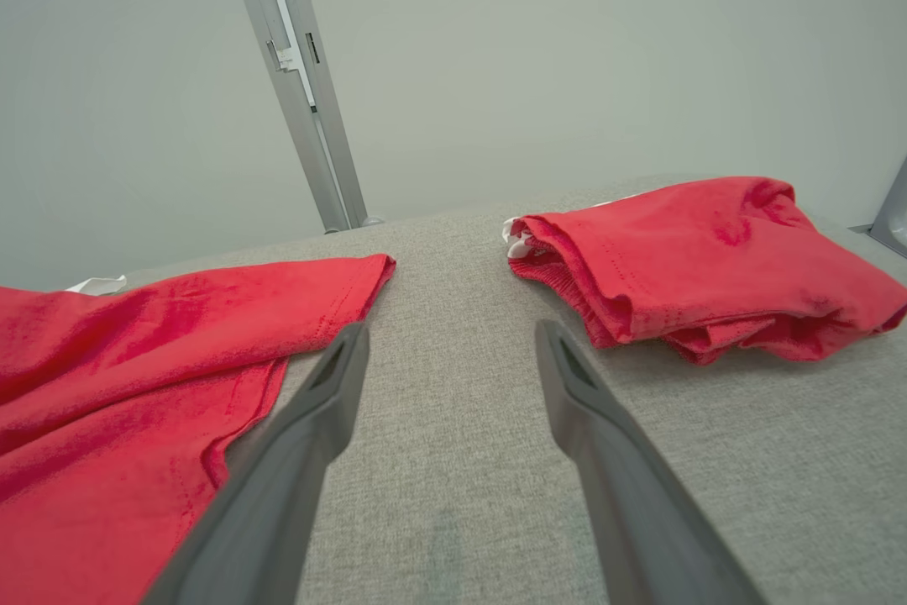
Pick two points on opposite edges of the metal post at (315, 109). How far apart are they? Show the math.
Real size ≈ 7.5 cm
Edges: (286, 118), (337, 104)
Size in the image = √((337 - 286)² + (118 - 104)²) = 53 px
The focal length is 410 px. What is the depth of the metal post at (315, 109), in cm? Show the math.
Distance = focal length · real size / size in the image = 410 · 7.5 / 53 = 58.0 cm
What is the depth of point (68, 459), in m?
0.18
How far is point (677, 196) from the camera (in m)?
0.24
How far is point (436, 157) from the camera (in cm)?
62.7
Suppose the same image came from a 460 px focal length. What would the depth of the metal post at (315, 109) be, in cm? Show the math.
Distance = focal length · real size / size in the image = 460 · 7.5 / 53 = 65.1 cm
